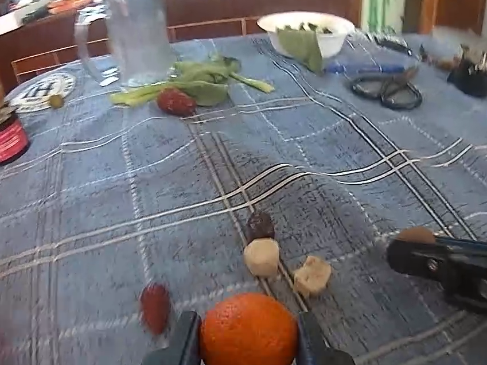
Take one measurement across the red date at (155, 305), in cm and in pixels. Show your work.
Real size ≈ 3.1 cm
Endpoints: (153, 282), (158, 336)
Size in the image = √((158 − 153)² + (336 − 282)²) = 54 px
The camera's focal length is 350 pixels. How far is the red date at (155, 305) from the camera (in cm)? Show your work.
Depth = focal length × real size / size in the image = 350 × 3.1 / 54 = 20.1 cm
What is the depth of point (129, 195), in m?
0.280
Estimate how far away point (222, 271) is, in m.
0.223
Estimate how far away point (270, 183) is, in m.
0.263
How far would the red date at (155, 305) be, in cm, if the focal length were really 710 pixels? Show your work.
Depth = focal length × real size / size in the image = 710 × 3.1 / 54 = 40.8 cm
